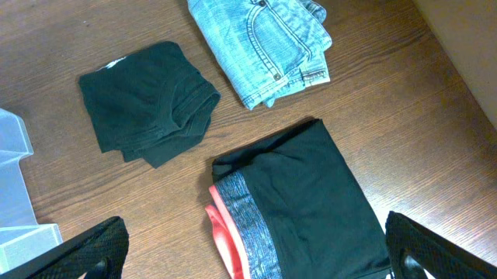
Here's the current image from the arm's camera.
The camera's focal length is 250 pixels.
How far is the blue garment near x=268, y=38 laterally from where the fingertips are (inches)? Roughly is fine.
About 1 inch right, I think.

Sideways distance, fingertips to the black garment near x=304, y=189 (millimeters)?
Close to 77 millimeters right.

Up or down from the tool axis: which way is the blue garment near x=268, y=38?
Shift up.

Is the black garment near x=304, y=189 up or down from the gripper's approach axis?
You'd move down.

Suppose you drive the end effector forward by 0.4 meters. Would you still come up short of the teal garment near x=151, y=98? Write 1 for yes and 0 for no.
0

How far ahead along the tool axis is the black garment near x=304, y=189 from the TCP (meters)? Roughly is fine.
0.21 meters ahead.

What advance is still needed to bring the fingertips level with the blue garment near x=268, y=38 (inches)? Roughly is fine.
It's 12 inches.

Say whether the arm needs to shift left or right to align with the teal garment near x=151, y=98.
Left, judging by the image.

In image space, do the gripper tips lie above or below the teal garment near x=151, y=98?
In the picture, the gripper tips are below the teal garment near x=151, y=98.

